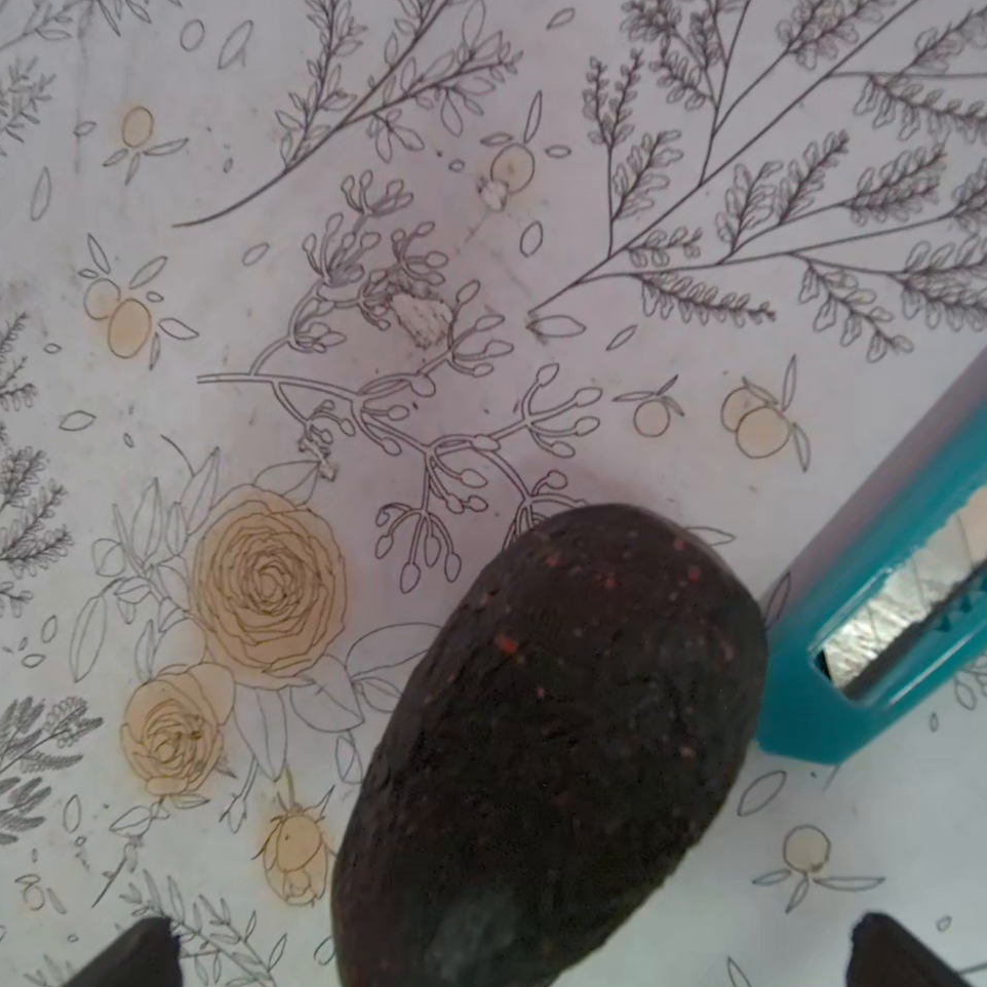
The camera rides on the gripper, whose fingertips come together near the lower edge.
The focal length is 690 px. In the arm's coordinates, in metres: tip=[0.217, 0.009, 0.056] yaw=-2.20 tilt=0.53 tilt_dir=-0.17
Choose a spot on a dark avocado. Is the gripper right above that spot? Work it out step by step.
Dark avocado: at (557, 758)
Going straight down, the gripper lands at: (509, 950)
Offset right in the image: about 0.007 m
Offset up in the image: about 0.026 m
Image right, in the arm's axes = (cos(yaw), sin(yaw)) = (cos(-2.20), sin(-2.20)) = (-0.589, -0.808)
Image up, in the arm's axes = (-sin(yaw), cos(yaw)) = (0.808, -0.589)
Move = offset right * image right + offset up * image up = 0.007 * (-0.589, -0.808) + 0.026 * (0.808, -0.589) = (0.017, -0.021) m
Goal = tip + move = (0.217, 0.009) + (0.017, -0.021) = (0.234, -0.012) m
Length of the move = sqrt(0.017^2 + (-0.021)^2) = 0.027 m
Lined up (within 0.02 m)? 0.027 >= 0.02, so no
